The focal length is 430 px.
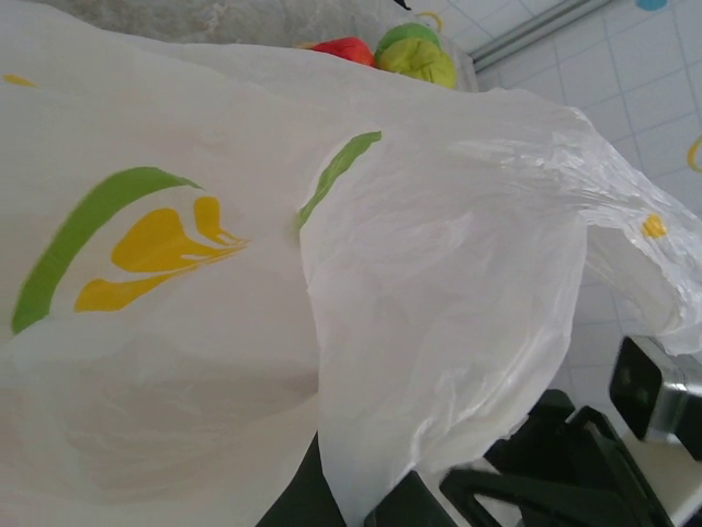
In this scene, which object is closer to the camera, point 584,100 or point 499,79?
point 584,100

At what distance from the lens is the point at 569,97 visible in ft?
2.360

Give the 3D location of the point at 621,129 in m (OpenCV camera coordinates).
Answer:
(0.431, -0.216, 0.675)

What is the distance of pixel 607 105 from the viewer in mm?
685

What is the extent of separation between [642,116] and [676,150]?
7.2 cm

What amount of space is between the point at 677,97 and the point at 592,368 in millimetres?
435

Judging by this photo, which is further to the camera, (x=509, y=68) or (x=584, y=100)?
(x=509, y=68)

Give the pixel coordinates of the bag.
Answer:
(439, 331)

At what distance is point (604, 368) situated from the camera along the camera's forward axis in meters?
0.699

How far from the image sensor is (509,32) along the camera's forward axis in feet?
2.449

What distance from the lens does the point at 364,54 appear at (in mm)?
352

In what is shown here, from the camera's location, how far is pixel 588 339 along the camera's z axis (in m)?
0.714

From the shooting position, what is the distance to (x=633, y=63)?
660mm

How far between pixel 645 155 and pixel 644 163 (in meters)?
0.012

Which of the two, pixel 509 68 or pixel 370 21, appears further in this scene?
pixel 509 68

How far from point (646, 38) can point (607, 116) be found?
0.118m

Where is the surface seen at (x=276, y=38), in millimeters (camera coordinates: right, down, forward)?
(-66, -205, 387)

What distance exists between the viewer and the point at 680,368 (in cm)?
18.6
